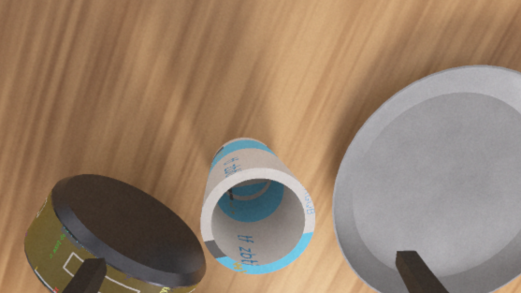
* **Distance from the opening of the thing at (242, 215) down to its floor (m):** 0.075
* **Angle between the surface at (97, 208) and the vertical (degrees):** 0
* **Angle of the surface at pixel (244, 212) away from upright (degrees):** 4
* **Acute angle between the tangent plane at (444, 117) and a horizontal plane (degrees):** 0
